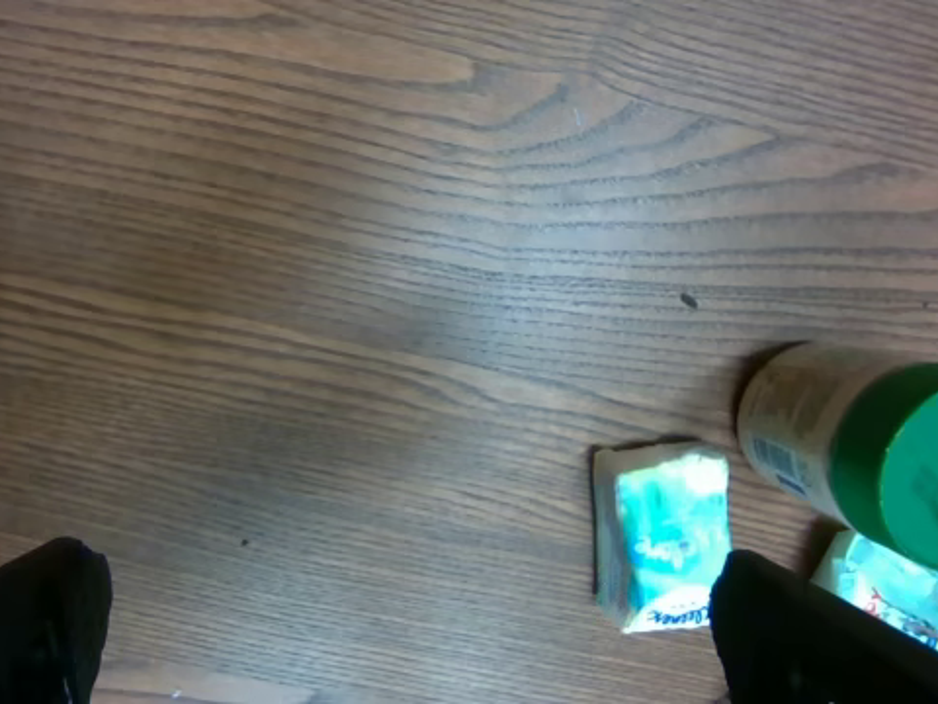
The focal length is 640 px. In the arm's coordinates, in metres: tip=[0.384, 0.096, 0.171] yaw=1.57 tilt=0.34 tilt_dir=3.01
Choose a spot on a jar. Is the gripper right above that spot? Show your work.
Jar: at (884, 433)
Going straight down, the gripper lands at: (385, 385)
Gap right in the picture: about 0.157 m
Gap up in the picture: about -0.003 m
Picture right, in the arm's axes = (cos(yaw), sin(yaw)) = (cos(1.57), sin(1.57)) = (0.001, 1.000)
Picture up, in the arm's axes = (-sin(yaw), cos(yaw)) = (-1.000, 0.001)
Move = gap right * picture right + gap up * picture up = 0.157 * (0.001, 1.000) + (-0.003) * (-1.000, 0.001) = (0.003, 0.157) m
Target = tip + move = (0.384, 0.096) + (0.003, 0.157) = (0.387, 0.253) m
Distance to move = sqrt(0.003^2 + 0.157^2) = 0.157 m
Lined up (within 0.02 m)? 0.157 >= 0.02, so no
